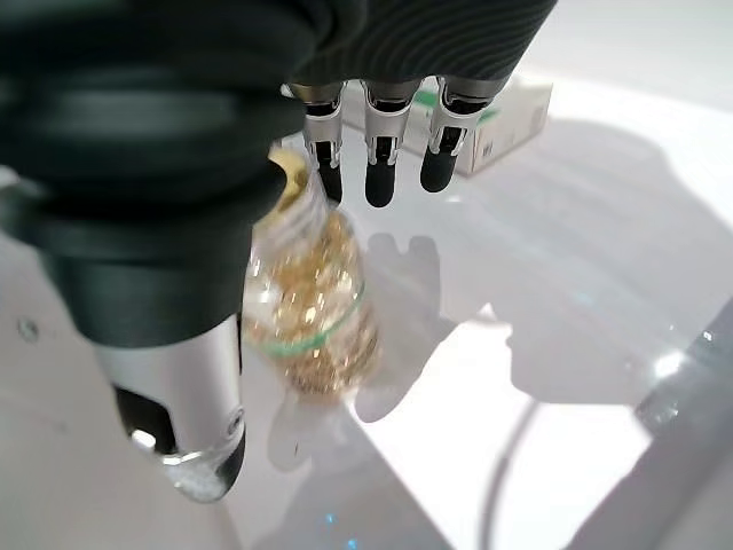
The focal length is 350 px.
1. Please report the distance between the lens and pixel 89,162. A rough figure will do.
4 cm
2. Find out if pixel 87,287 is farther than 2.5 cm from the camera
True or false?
true
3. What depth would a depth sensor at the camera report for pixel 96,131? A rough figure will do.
4 cm
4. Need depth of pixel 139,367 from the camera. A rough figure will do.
6 cm
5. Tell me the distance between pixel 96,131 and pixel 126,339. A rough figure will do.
3 cm
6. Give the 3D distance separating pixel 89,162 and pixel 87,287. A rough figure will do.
2 cm
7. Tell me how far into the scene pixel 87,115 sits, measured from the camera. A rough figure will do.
4 cm
